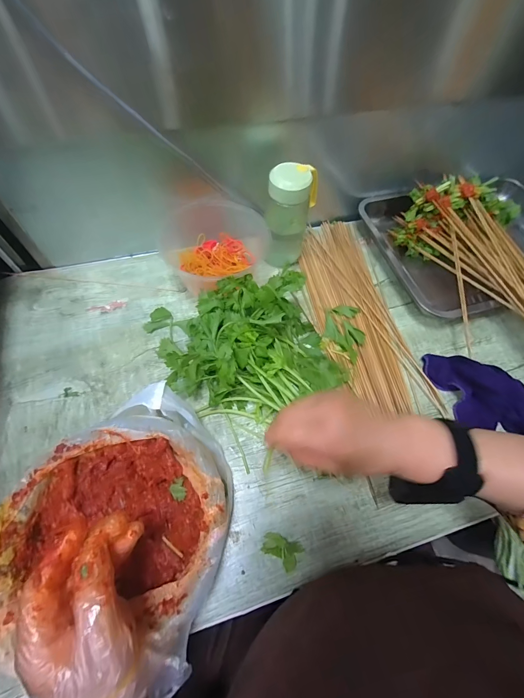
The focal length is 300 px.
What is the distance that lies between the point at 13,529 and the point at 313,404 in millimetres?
316

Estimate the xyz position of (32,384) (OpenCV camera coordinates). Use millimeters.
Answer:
(-327, 51, 429)

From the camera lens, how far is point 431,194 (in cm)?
56.1

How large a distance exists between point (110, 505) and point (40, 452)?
5.83 inches

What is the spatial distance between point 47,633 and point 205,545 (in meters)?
0.13

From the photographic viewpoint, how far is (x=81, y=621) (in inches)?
8.30

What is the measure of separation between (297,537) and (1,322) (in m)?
0.53

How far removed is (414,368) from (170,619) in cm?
43.5

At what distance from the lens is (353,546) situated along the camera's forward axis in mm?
359

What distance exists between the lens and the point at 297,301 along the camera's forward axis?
0.52 m

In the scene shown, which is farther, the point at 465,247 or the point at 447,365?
the point at 465,247

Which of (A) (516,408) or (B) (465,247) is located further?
(B) (465,247)

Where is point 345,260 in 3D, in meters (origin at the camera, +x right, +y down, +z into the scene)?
(0.159, -0.168, 0.571)

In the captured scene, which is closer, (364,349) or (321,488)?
(321,488)

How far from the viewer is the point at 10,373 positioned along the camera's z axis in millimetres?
431

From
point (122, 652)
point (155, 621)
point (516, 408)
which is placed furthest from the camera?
point (516, 408)

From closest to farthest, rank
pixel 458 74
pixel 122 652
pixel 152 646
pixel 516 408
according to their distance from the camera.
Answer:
pixel 122 652, pixel 152 646, pixel 516 408, pixel 458 74

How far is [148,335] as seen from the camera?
0.47 m

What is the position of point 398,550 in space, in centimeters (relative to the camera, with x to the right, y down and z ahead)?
(16.4, 24.1, 36.1)

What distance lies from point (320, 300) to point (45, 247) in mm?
464

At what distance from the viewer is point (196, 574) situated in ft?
0.95

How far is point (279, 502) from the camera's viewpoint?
37.6 centimetres

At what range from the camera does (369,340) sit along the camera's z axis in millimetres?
488
